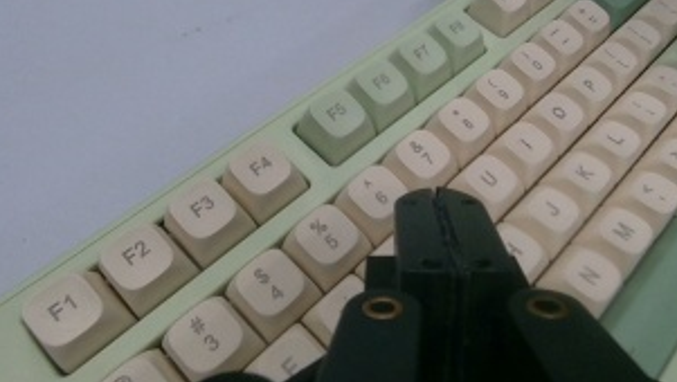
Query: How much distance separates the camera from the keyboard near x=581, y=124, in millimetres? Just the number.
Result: 155
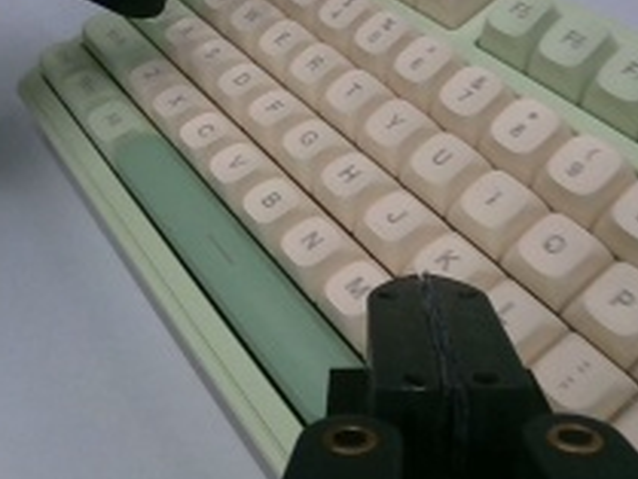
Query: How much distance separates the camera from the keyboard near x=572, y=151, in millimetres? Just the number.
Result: 151
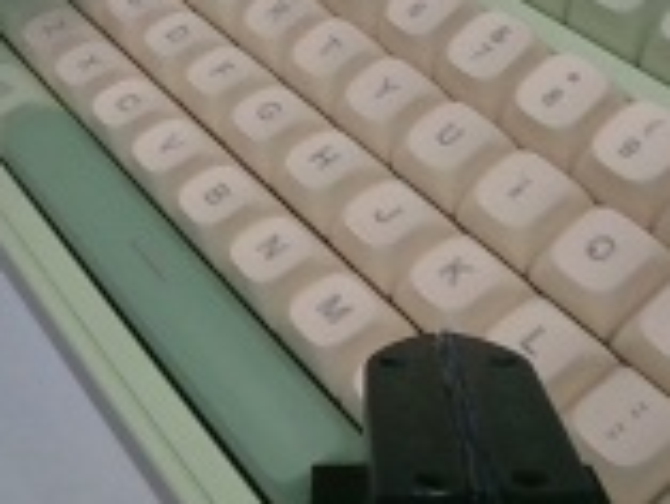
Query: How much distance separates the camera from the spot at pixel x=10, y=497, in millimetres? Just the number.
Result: 182
